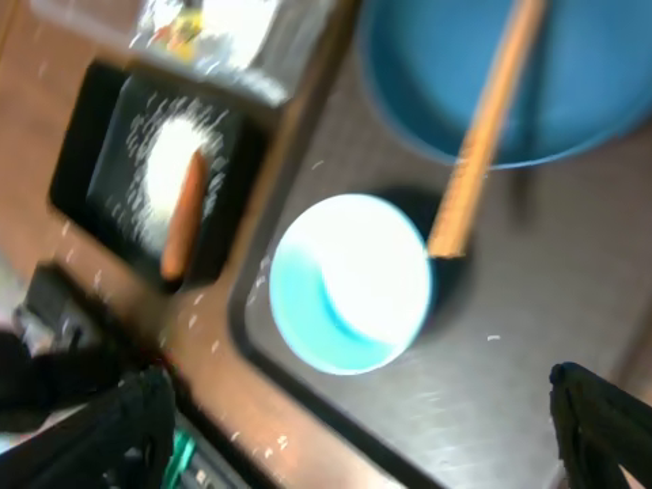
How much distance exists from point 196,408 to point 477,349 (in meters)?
0.284

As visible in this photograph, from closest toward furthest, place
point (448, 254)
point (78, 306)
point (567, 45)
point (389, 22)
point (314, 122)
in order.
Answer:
point (448, 254) < point (567, 45) < point (389, 22) < point (314, 122) < point (78, 306)

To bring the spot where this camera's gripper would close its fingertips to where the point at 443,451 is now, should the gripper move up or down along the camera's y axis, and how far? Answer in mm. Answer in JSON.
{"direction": "down", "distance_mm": 108}

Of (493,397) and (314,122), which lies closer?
(493,397)

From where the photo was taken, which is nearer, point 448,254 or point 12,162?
point 448,254

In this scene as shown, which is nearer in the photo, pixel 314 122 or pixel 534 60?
pixel 534 60

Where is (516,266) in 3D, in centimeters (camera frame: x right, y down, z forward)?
(12.6, 1.5, 28.3)

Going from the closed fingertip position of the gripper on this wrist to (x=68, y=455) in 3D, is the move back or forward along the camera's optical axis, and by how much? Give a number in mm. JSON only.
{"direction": "back", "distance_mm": 30}

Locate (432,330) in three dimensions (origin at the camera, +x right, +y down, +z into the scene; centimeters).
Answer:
(7.6, 6.1, 31.0)

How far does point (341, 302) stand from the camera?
1.145 ft

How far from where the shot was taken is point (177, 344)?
45.7 centimetres

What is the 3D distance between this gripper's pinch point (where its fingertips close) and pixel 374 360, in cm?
20.6

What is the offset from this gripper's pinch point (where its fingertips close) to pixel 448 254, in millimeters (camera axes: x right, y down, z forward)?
(62, -29, 144)

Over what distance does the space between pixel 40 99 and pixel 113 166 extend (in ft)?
0.765

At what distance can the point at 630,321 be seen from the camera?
0.245 meters

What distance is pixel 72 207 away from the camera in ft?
1.810

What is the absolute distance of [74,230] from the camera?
57.9 centimetres

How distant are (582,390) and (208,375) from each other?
0.398 m

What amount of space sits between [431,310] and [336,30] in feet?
0.822

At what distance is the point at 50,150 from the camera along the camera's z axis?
0.631 meters

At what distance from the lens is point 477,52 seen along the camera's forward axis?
0.307 meters

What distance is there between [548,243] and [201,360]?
330 mm

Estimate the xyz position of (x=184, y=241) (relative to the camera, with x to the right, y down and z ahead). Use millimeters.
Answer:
(-135, -3, 431)

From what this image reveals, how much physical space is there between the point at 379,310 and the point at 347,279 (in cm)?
3.7

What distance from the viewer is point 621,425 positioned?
0.069 meters

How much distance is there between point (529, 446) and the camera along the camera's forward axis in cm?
26.9

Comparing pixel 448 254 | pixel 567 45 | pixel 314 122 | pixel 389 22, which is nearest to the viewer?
pixel 448 254
